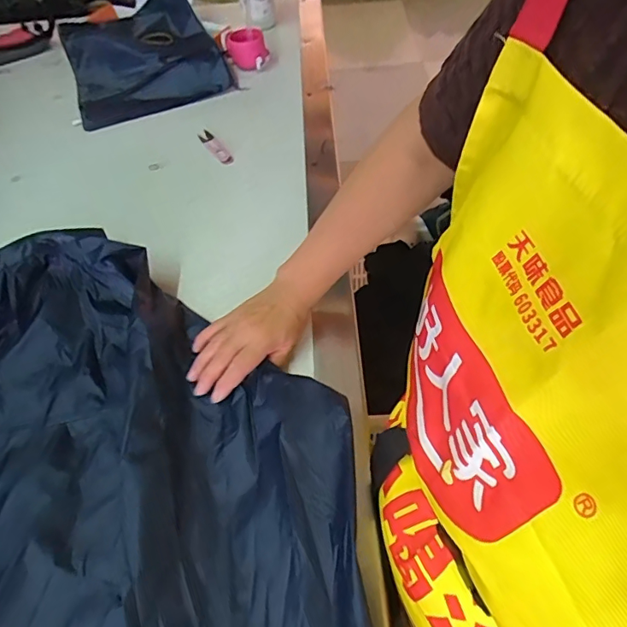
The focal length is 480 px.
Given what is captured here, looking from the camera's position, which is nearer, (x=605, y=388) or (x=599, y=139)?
(x=605, y=388)

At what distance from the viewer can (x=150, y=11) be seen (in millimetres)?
1008

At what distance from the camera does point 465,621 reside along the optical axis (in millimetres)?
304

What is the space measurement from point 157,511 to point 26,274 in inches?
12.73

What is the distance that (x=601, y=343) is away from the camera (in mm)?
179

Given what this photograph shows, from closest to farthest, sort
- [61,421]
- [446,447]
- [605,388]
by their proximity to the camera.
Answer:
[605,388], [446,447], [61,421]

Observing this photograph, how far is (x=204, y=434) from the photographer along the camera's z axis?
1.563 feet

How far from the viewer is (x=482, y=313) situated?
24.1 cm

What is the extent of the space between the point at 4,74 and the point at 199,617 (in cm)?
107.5

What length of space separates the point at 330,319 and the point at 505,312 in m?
0.34

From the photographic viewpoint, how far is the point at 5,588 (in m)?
0.40

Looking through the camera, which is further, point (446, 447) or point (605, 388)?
point (446, 447)

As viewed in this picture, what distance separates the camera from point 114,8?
1.01 meters

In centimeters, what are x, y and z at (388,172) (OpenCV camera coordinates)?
(6.9, -12.9, 44.4)

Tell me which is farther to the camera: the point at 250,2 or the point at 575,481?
the point at 250,2

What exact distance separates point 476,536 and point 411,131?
1.063ft

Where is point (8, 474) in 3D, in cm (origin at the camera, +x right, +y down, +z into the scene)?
(-28.7, 15.2, 45.5)

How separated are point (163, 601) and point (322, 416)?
0.638 ft

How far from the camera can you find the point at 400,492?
362 mm

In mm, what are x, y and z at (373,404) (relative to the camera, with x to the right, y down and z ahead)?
(64, 96, 511)

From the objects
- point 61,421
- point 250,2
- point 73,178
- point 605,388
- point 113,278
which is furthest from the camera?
point 250,2

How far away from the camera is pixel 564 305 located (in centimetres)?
19.8

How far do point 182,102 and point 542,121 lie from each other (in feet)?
2.49
